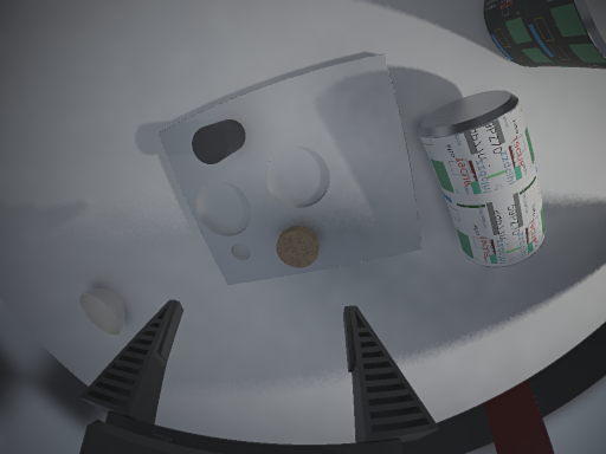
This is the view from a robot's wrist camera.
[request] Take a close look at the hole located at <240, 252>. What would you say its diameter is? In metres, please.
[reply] 0.019
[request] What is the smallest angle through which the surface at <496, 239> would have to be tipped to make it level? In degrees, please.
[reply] 30
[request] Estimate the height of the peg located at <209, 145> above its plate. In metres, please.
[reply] 0.038
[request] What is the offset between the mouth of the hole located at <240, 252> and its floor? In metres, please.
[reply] 0.006
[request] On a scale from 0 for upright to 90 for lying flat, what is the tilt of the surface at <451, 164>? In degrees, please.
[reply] 34
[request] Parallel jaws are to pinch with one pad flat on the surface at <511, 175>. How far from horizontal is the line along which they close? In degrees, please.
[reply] 89
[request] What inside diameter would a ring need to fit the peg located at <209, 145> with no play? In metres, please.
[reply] 0.026
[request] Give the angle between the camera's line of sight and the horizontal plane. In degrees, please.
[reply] 62
